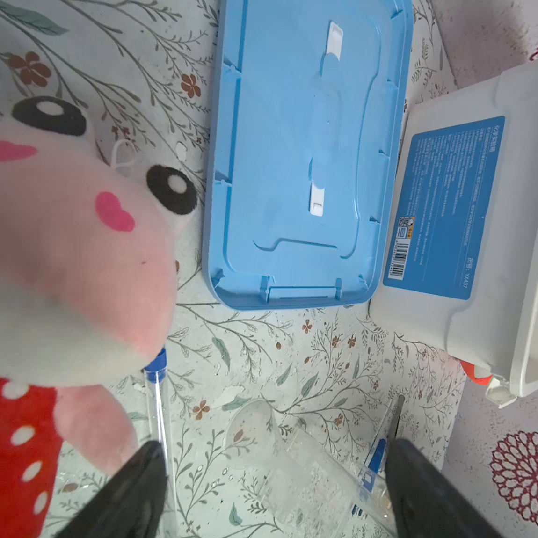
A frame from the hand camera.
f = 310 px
Question: Can you estimate how wide the blue printed label at column 452, row 160 actually is, in m? Leave out the unit.
Answer: 0.099

Question: How much distance lies between the blue lid at column 311, row 61 and the pink plush at column 21, row 246, point to point, in m? Leave out the unit.
Answer: 0.271

Question: Of the pink plush at column 21, row 246 and the blue lid at column 311, row 61, which one is farther from the camera?
Answer: blue lid

Question: What is the true length of the blue printed label at column 452, row 160, not its size in pixels, in m? Leave out the unit.
Answer: 0.182

